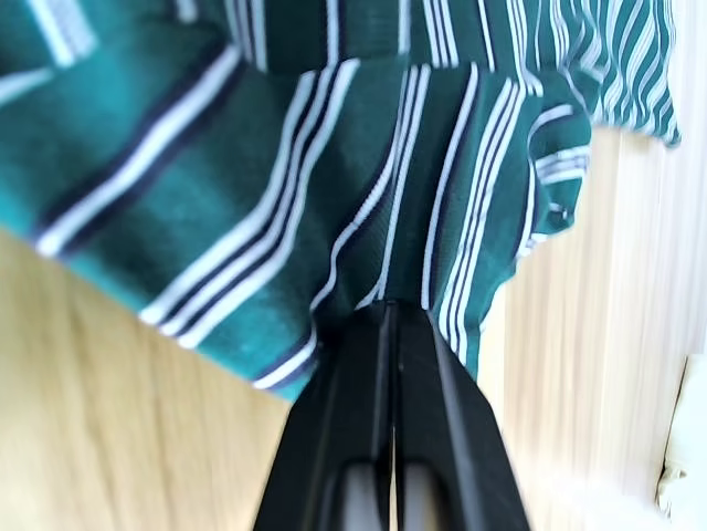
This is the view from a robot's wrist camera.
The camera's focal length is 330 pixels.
Of the spot at pixel column 189, row 113 and the spot at pixel column 182, row 481, the one in front from the camera's view is the spot at pixel column 189, row 113.
Along the camera's viewing axis, the spot at pixel column 261, row 27 is 7.4 centimetres out.
Given the spot at pixel column 608, row 257 and the spot at pixel column 172, row 500, the farther one from the lens is the spot at pixel column 608, row 257.
